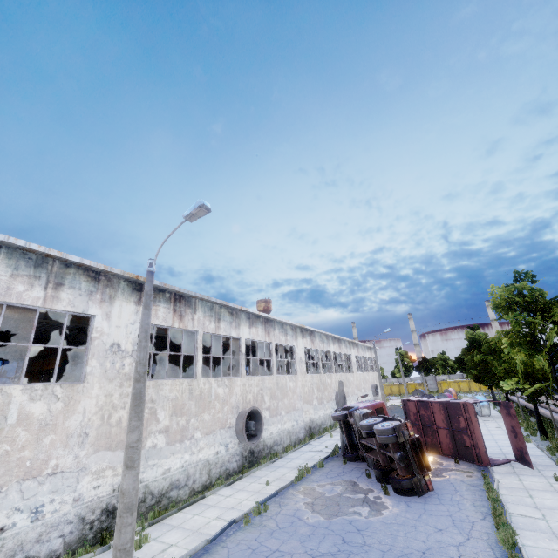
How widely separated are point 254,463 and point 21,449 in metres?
12.8

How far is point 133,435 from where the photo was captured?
7324 millimetres

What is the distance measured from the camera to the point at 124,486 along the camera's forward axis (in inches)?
273

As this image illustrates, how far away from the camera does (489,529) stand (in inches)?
356

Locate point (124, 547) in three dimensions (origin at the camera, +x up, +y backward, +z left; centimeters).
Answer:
(-626, -651, 361)

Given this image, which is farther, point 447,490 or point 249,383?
point 249,383

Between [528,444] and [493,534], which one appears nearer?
[493,534]

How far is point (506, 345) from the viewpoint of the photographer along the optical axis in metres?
15.8

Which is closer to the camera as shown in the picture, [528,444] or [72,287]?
[72,287]

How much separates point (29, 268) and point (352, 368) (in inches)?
1520

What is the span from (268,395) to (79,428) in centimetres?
1292

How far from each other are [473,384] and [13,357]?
74057 mm

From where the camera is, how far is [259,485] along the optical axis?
1442 cm

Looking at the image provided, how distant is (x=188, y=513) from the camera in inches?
460

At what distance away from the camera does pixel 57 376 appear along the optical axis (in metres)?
17.7

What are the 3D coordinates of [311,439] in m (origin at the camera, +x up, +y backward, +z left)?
(-13.96, -24.22, -2.84)

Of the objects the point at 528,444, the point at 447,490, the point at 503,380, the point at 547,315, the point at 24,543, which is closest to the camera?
the point at 24,543

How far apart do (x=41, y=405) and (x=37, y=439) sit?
1023 millimetres

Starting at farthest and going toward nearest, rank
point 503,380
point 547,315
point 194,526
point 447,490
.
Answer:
point 503,380 → point 547,315 → point 447,490 → point 194,526

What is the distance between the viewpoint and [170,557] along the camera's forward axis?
8.76m

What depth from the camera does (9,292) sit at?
9328 mm

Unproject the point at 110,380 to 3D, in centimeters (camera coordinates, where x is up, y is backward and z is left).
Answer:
(-416, -1144, 692)

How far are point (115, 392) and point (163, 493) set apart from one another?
507 cm
